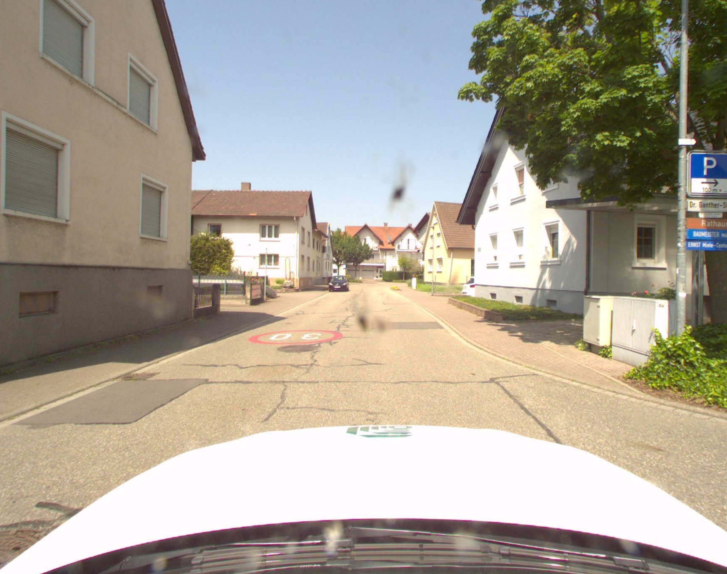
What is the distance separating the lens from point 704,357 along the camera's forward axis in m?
6.53

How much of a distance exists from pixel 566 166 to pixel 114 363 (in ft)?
30.0

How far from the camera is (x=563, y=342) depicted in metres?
8.72

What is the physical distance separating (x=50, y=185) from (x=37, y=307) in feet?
7.11

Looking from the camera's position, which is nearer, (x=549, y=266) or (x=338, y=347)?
(x=338, y=347)

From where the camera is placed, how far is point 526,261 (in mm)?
16338

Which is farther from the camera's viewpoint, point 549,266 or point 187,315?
point 549,266

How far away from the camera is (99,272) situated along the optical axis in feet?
27.8

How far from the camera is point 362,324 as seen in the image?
12.7 metres

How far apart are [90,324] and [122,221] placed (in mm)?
2431

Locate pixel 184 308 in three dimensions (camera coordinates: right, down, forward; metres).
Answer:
(-5.41, 0.62, 12.53)

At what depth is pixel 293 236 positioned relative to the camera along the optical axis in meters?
34.3

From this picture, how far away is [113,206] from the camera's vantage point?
29.4 feet

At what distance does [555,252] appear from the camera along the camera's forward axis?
1507 cm

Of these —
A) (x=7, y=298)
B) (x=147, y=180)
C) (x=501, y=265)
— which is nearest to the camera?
(x=7, y=298)

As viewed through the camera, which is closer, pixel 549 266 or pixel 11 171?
pixel 11 171

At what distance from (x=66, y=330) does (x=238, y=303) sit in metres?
12.8

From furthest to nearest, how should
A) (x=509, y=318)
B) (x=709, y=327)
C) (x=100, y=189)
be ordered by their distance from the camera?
(x=509, y=318)
(x=100, y=189)
(x=709, y=327)

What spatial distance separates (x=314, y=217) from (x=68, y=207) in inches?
1343

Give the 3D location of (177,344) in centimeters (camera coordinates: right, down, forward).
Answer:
(-418, 128, 933)

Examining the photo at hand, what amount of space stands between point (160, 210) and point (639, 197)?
38.6 feet

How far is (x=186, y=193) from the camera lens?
494 inches

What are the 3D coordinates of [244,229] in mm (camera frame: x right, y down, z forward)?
(-10028, -4845, 34549)
